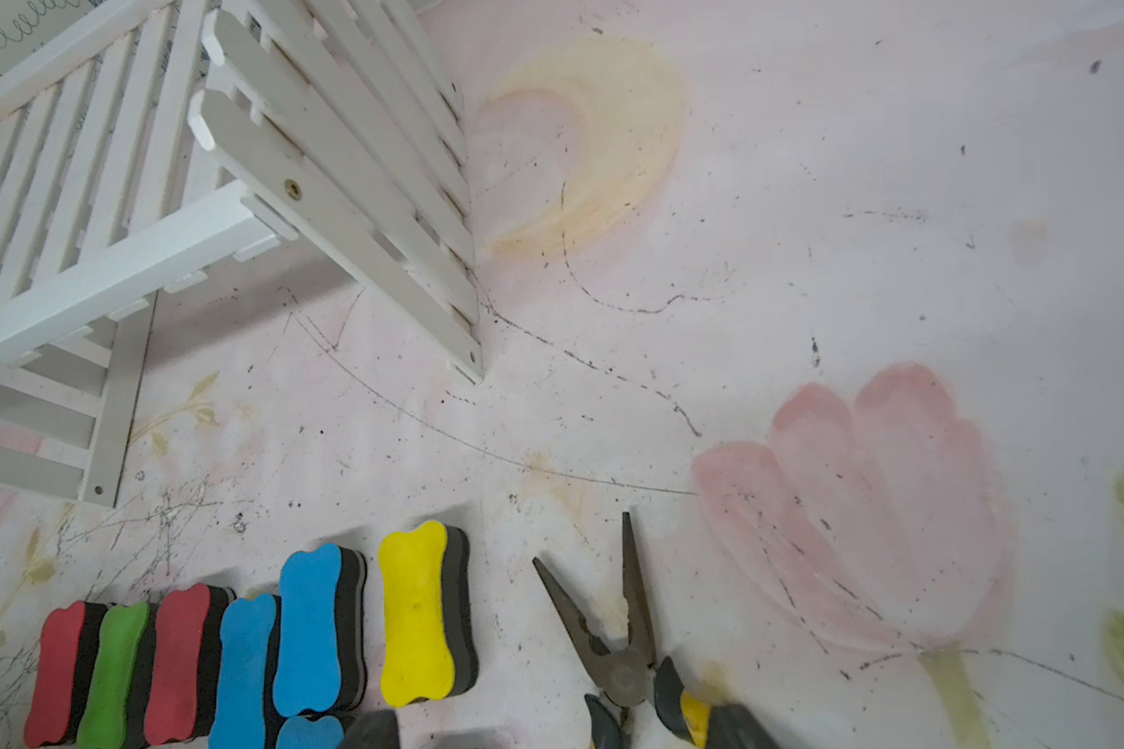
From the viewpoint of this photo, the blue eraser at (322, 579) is 28.2cm away.
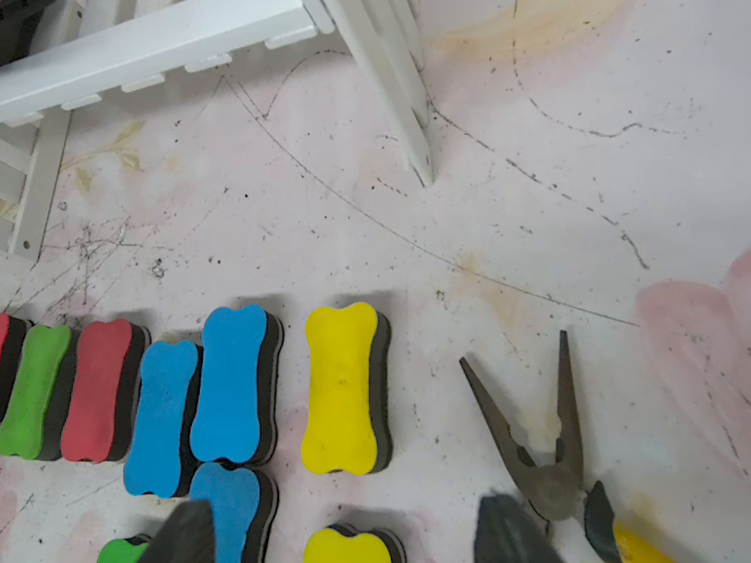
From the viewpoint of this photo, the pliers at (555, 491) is 21.8cm away.
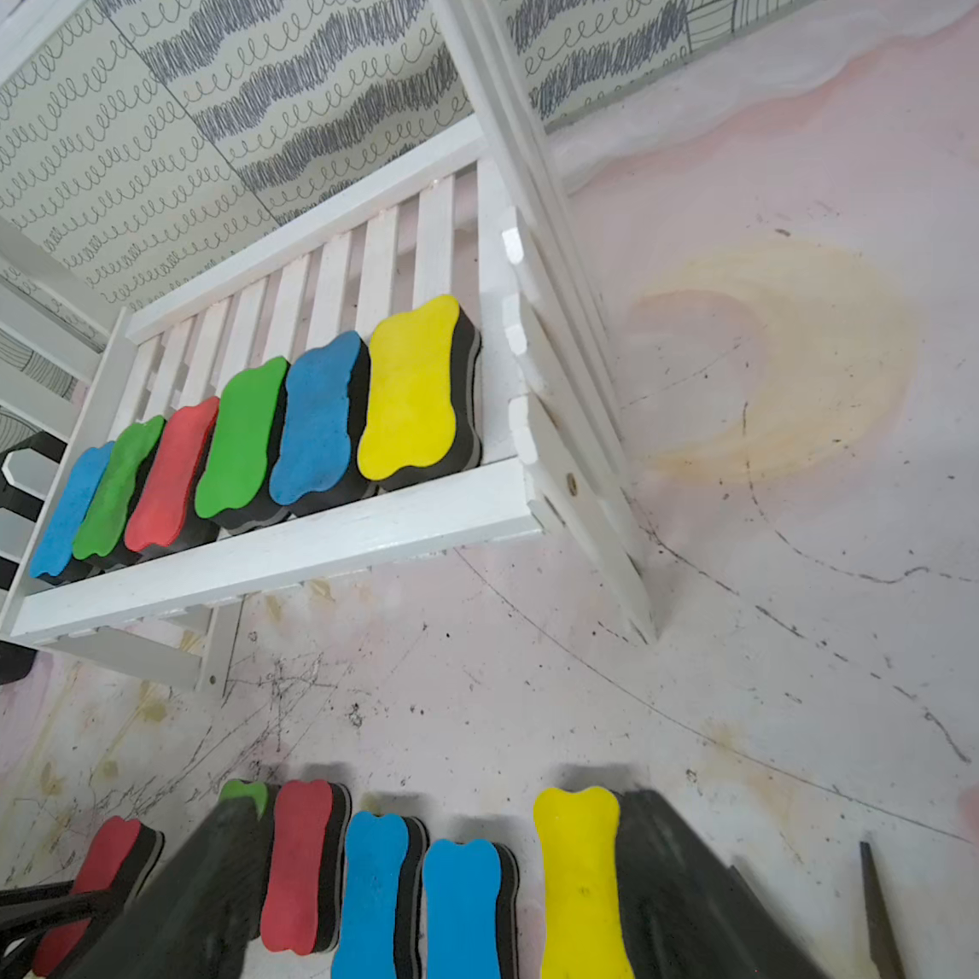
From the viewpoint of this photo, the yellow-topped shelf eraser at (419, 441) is 18.8cm away.
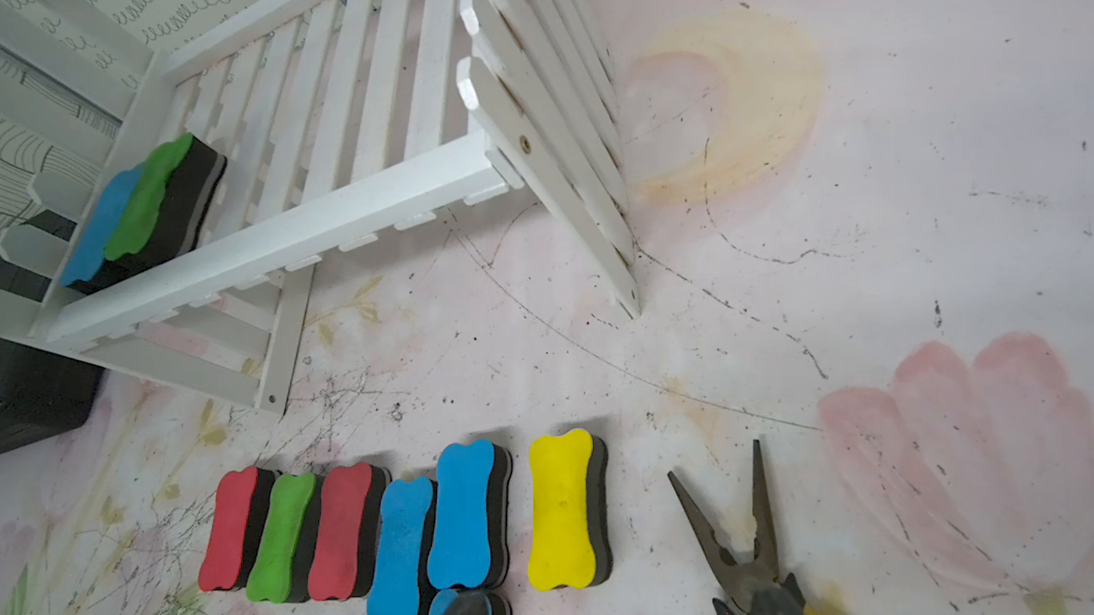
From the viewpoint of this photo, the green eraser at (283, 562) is 31.8cm away.
